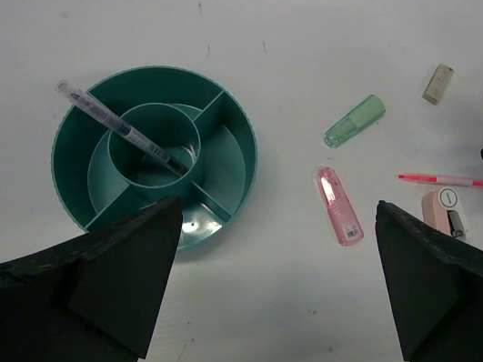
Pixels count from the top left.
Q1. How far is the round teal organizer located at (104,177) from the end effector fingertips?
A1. Roughly 23.8 cm.

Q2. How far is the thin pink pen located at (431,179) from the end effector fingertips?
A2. Roughly 31.8 cm.

